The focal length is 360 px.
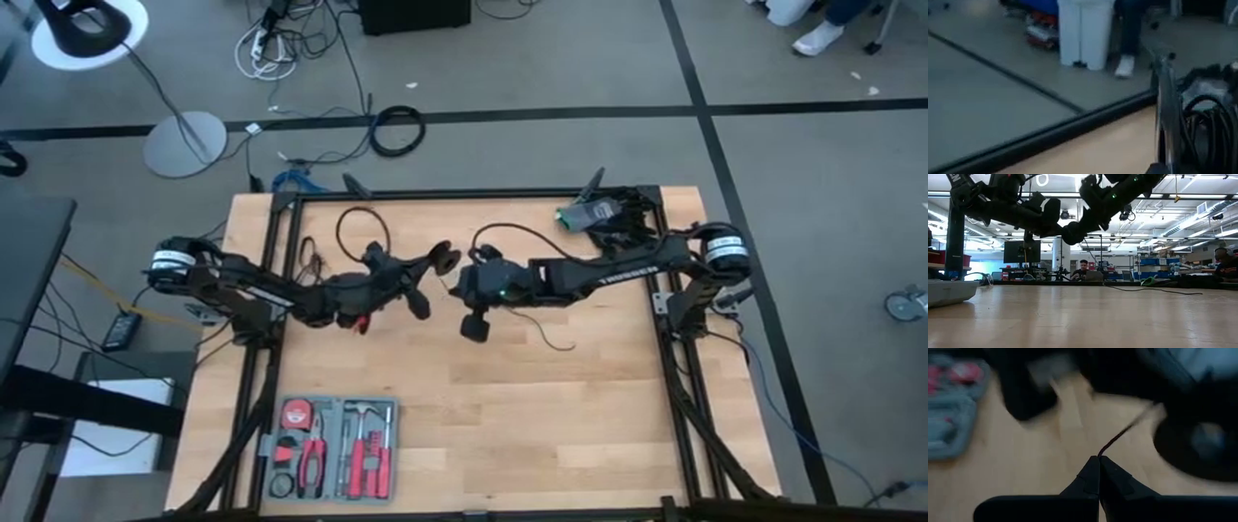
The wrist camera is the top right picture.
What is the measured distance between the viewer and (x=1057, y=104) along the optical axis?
93.48 inches

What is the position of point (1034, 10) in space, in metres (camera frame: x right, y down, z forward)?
(-0.435, -0.707, 3.580)

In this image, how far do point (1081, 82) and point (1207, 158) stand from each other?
2613 millimetres

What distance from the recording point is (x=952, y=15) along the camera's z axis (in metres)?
4.282

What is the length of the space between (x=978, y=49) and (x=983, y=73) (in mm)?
548

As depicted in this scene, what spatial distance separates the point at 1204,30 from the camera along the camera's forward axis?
13.641 feet

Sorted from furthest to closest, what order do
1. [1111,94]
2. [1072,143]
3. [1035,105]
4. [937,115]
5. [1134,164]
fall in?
[1111,94] > [1035,105] > [937,115] > [1072,143] > [1134,164]

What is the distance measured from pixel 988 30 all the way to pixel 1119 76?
5.376 feet

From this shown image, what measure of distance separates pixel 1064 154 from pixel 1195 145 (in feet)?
0.990

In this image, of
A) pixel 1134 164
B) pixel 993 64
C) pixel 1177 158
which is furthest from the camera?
pixel 993 64

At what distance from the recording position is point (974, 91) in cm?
249.2

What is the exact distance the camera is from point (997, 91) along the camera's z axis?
8.284 feet

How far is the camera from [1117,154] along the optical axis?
0.419 m

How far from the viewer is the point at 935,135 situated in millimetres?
1982

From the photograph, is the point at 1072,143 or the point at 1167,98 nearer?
the point at 1167,98

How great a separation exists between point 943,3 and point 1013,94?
2752 mm

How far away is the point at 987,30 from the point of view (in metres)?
3.863

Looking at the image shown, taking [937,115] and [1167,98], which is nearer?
[1167,98]

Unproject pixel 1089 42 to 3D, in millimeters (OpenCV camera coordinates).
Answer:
(59, -351, 2922)

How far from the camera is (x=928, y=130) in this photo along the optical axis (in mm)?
2029

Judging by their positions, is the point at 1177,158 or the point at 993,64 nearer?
the point at 1177,158

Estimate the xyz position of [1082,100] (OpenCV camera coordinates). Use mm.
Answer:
(3, 89, 2443)

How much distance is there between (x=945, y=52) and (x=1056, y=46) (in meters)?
0.912
